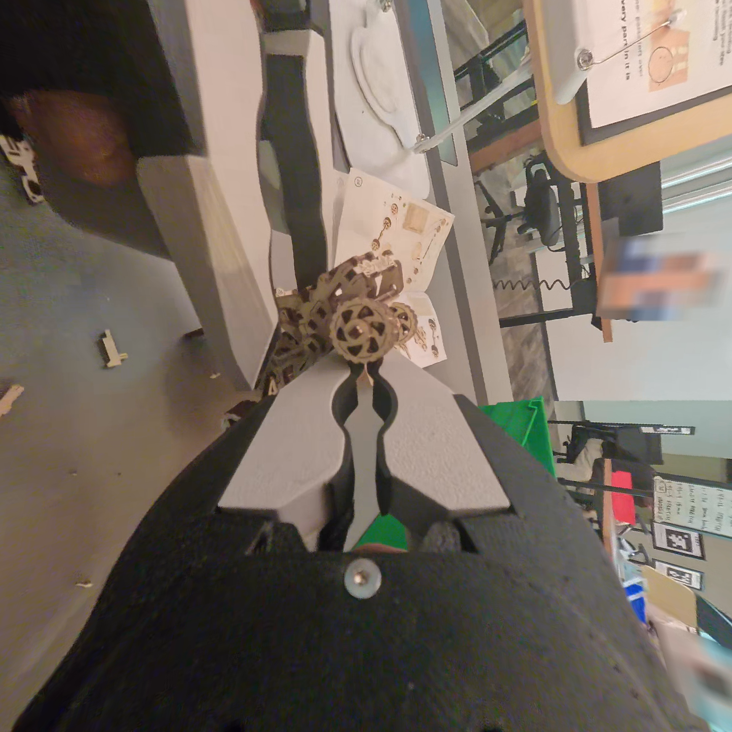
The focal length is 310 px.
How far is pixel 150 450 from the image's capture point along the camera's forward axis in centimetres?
15.1

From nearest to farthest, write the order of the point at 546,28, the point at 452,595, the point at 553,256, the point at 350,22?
the point at 452,595, the point at 546,28, the point at 350,22, the point at 553,256

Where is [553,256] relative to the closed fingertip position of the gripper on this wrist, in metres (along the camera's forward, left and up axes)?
(3.702, -2.356, 1.361)

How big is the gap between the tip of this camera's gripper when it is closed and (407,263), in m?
0.189

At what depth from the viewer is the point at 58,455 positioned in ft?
0.416

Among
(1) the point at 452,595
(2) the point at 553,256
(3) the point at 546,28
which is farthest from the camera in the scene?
(2) the point at 553,256

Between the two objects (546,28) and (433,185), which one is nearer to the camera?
(546,28)

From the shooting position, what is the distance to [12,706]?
112 mm

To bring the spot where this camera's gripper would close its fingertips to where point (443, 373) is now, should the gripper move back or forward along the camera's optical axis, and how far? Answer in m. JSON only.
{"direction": "forward", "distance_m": 0.250}

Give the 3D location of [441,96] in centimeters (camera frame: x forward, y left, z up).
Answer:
(46.8, -11.5, 41.1)

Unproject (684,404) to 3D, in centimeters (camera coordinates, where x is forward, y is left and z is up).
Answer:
(399.9, -414.8, -49.9)

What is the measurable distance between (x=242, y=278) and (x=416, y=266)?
28.0cm

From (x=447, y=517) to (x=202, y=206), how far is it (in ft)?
0.267

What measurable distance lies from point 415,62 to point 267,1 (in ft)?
1.480

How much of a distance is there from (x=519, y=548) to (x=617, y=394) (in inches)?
199.48

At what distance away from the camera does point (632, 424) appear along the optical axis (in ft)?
8.211

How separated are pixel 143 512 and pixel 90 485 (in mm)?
26

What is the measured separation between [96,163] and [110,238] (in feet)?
0.067

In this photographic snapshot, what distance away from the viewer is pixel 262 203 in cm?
7.8

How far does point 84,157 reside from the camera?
6.4 cm

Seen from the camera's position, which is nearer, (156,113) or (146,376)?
(156,113)

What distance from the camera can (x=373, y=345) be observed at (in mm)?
105

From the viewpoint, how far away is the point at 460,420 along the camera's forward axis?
0.086 metres

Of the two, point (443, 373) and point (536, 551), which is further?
point (443, 373)

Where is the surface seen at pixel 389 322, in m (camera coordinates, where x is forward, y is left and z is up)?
(0.100, -0.008, 0.014)

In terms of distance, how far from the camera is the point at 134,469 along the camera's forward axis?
14.6cm

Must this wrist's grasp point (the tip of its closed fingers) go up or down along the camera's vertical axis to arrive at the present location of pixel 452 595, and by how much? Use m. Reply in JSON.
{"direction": "down", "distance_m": 0.050}
